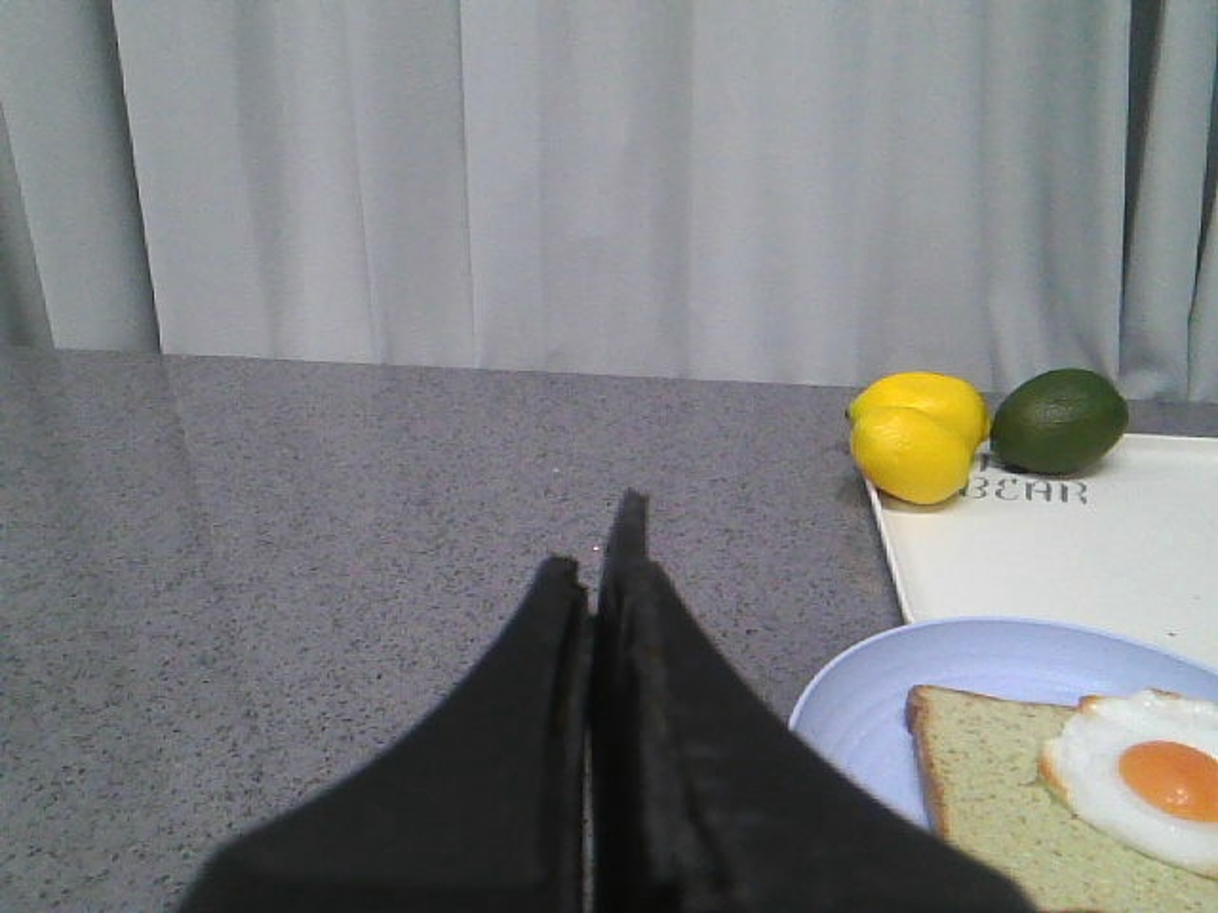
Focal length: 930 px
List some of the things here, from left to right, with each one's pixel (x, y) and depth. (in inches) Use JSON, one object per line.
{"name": "light blue plate", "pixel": [851, 712], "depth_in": 15.8}
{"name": "yellow fruit", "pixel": [908, 453], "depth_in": 22.0}
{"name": "yellow fruit", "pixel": [954, 402], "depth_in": 23.8}
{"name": "bread slice", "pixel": [984, 794], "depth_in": 13.7}
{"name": "white curtain", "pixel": [992, 193], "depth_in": 27.8}
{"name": "white cutting board", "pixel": [1127, 544], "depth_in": 21.5}
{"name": "fried egg", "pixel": [1140, 769], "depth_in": 13.6}

